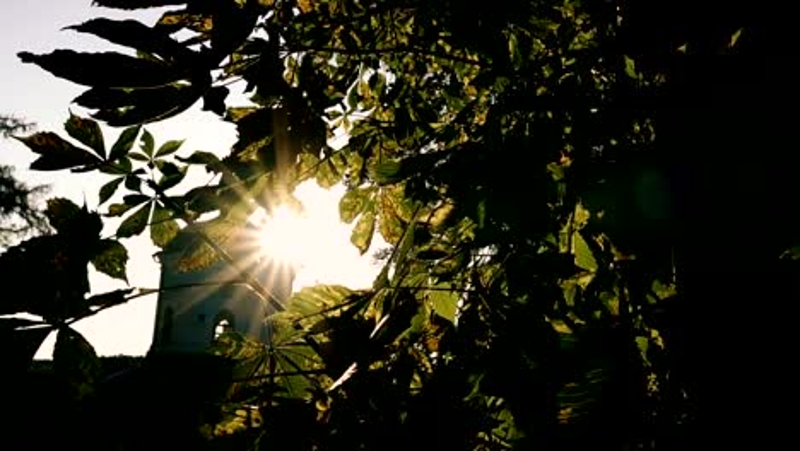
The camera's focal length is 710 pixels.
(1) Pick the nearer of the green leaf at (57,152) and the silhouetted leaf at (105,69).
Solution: The silhouetted leaf
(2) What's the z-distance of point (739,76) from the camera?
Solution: 0.578 m
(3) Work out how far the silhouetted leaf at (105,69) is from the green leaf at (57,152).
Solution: 0.289 m
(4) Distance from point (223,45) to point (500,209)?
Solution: 0.277 m
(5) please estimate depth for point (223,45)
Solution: 0.569 m
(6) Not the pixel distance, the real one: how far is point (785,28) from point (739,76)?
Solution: 0.050 m
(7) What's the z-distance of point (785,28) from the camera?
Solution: 0.569 m
